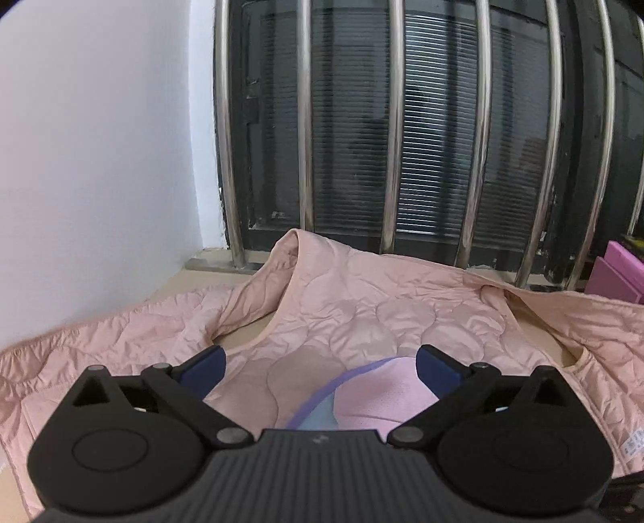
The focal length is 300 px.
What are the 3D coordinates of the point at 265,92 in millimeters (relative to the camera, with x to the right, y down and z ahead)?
(-106, -335, 477)

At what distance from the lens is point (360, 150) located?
19.56 inches

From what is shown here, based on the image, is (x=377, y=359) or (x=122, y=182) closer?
(x=377, y=359)

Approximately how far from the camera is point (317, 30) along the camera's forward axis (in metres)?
0.40

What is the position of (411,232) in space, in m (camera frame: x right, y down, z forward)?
(0.171, -0.081, 0.558)

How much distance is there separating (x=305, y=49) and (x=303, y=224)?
278mm

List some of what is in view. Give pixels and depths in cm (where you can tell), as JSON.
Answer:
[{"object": "small garment", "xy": [382, 398], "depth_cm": 28.0}, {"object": "white wall", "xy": [100, 161], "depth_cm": 32.1}, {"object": "magenta box", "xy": [616, 277]}, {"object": "jacket", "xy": [362, 314], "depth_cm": 40.0}]

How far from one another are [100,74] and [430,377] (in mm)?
507

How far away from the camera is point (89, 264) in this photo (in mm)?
334

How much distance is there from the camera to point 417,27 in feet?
1.21

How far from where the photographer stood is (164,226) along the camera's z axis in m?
0.51

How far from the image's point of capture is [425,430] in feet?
0.20

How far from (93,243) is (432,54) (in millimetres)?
614

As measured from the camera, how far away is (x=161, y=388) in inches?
2.95

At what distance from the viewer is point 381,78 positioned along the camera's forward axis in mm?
424

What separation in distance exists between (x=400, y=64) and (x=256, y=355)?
423 mm

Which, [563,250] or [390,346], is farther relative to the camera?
[563,250]

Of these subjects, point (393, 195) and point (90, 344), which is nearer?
point (90, 344)
